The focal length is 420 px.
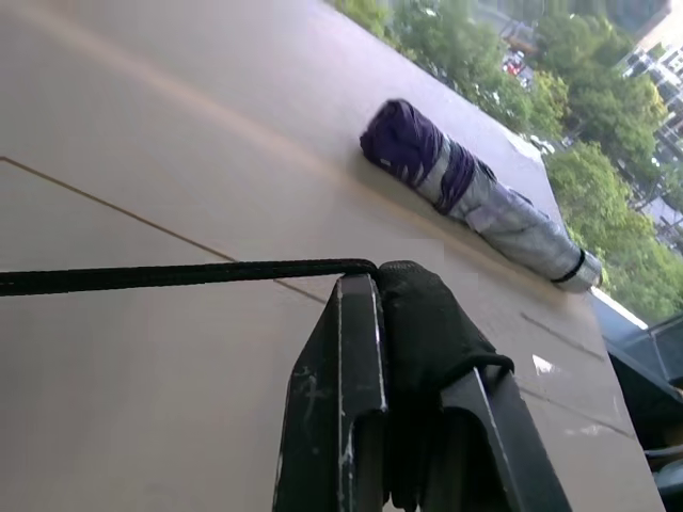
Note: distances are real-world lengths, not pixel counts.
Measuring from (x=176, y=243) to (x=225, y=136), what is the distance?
99 mm

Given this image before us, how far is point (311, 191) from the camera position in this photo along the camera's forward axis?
0.291m

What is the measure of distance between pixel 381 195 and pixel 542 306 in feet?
0.576

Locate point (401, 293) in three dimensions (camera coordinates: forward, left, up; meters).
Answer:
(0.077, -0.012, -0.007)

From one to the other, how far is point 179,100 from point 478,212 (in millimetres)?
236

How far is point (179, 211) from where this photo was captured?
0.726 ft

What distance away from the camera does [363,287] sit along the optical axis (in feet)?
0.264

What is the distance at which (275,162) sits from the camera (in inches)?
11.37

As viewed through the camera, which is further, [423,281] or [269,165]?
[269,165]

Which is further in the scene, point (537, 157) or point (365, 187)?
point (537, 157)

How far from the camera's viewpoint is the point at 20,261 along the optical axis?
0.555ft

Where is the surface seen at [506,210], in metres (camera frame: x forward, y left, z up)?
(0.341, -0.137, 0.036)

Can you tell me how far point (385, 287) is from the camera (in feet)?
0.267

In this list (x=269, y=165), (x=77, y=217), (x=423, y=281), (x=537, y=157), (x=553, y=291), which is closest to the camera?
(x=423, y=281)

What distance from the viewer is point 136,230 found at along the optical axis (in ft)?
0.668

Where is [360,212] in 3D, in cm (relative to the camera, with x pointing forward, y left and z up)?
(30.7, -1.7, 3.1)

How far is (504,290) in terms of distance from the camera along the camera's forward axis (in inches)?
13.81

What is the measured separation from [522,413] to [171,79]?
29.9 centimetres

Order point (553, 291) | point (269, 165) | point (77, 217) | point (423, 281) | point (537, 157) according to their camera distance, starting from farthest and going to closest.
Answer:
point (537, 157) > point (553, 291) > point (269, 165) > point (77, 217) > point (423, 281)

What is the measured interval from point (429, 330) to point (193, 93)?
10.85 inches

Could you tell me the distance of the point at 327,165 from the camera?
0.319 metres

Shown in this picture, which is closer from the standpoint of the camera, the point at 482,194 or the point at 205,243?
the point at 205,243

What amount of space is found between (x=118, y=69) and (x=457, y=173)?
0.806ft
